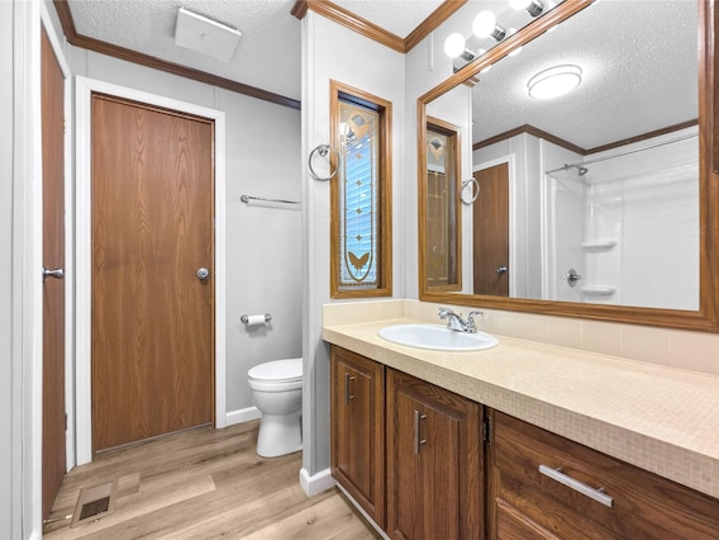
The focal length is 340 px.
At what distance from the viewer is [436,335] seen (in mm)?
1597

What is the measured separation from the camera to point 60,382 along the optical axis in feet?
5.89

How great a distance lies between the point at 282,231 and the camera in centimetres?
259

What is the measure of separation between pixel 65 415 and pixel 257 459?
3.36 ft

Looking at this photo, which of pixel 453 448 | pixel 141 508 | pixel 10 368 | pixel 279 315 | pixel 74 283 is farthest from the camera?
pixel 279 315

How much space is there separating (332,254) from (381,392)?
716mm

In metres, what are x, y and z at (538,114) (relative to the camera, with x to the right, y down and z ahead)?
(0.72, -0.62, 1.35)

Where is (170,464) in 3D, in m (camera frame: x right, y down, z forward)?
(-1.04, 1.07, 1.94)

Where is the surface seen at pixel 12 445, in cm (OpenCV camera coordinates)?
(-113, 57, 118)

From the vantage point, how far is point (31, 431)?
50.0 inches

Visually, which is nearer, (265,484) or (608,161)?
(608,161)

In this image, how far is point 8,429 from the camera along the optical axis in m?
1.16

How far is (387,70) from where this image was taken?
1.92m

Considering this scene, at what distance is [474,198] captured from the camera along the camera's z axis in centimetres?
165

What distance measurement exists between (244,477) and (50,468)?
33.0 inches

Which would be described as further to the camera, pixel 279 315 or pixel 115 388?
pixel 279 315

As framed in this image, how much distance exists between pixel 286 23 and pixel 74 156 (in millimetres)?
1370

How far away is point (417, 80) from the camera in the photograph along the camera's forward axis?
1.89 m

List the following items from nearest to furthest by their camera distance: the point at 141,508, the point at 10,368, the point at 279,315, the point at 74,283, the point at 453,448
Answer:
the point at 453,448 → the point at 10,368 → the point at 141,508 → the point at 74,283 → the point at 279,315

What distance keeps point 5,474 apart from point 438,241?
1862 mm

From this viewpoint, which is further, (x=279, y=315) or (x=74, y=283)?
(x=279, y=315)

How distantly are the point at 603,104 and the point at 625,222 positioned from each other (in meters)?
0.43

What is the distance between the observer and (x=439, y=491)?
1.03 m
